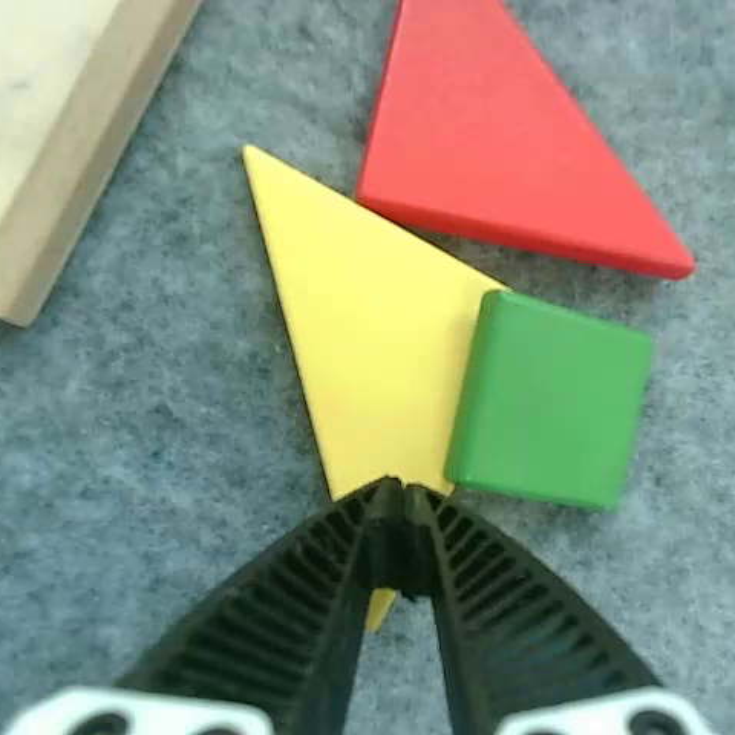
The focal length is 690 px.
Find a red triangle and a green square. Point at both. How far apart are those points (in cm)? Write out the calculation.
Red triangle: at (492, 129), depth ≈ 13.6 cm
Green square: at (552, 401), depth ≈ 12.4 cm
Gap in the image plane ≈ 5.4 cm
Depth gap = 13.6 - 12.4 = 1.2 cm
Straight-line distance = sqrt(gap in the image plane^2 + depth gap^2) = sqrt(5.4^2 + 1.2^2) = 5.5 cm
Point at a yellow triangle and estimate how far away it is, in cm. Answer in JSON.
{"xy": [371, 337], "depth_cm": 12.8}
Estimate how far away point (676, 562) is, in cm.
13.6
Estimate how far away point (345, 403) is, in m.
0.127
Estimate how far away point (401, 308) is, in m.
0.129
